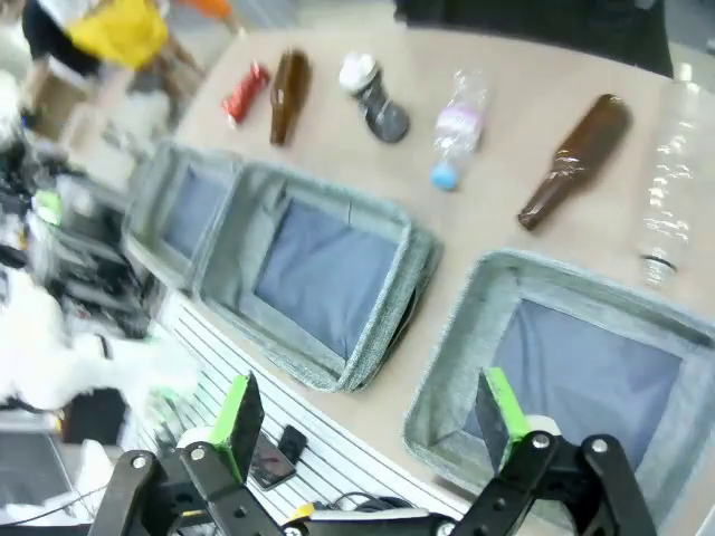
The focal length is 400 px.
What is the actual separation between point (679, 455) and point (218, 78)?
108.5 centimetres

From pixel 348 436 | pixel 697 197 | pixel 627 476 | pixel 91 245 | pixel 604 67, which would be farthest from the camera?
pixel 91 245

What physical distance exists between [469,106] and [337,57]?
32.1cm

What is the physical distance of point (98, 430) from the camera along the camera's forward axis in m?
1.579

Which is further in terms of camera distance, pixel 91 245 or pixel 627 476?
pixel 91 245

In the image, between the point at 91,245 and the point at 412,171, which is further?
the point at 91,245

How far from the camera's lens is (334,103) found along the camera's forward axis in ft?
2.086

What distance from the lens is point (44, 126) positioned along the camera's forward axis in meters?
1.671

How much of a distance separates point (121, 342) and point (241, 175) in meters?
0.522

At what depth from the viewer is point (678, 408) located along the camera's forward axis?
29.7 cm

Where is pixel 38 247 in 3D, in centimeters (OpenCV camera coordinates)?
(-167.5, -16.2, 165.6)

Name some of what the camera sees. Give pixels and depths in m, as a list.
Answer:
- Plastic basket (398,303): 0.436 m
- Can basket (447,356): 0.409 m

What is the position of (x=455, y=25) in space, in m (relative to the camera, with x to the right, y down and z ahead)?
(0.161, -0.419, 0.567)

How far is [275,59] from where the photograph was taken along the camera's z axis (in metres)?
0.755

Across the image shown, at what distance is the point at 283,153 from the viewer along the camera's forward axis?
2.193 ft

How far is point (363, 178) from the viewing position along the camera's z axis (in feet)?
1.870

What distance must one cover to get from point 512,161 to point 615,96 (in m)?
0.156

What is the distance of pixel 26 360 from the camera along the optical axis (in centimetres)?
58.0
